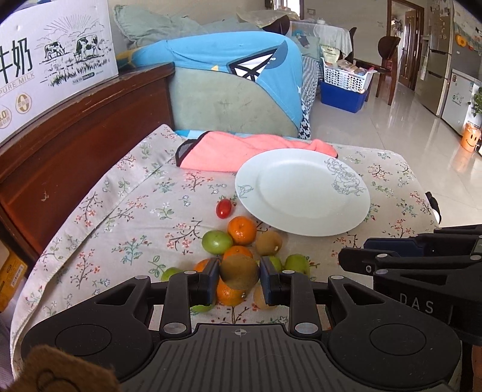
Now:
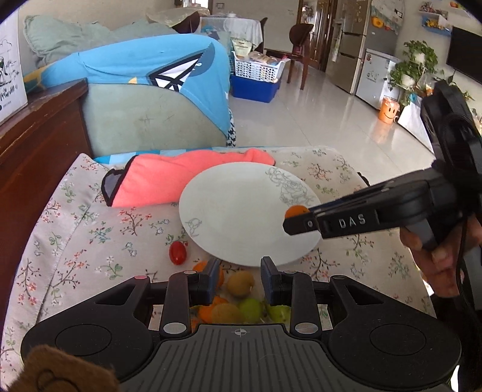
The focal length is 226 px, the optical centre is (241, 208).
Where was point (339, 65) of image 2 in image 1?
[427, 84]
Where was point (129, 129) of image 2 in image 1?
[210, 110]
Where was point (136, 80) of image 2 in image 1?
[218, 68]
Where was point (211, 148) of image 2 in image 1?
[281, 136]
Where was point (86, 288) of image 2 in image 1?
[137, 222]
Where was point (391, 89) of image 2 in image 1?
[474, 115]
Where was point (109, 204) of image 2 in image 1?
[178, 164]
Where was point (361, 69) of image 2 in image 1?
[447, 90]
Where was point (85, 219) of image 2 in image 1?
[154, 174]
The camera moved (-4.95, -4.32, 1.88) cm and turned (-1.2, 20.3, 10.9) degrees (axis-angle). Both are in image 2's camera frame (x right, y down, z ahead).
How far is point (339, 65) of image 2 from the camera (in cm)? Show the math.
Match in image 1: (427, 84)
Lens distortion: too large to triangulate
Estimated depth ~ 257.4 cm
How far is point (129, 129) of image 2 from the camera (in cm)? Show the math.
Match in image 1: (210, 110)
Lens distortion: too large to triangulate
Estimated depth ~ 41.1 cm
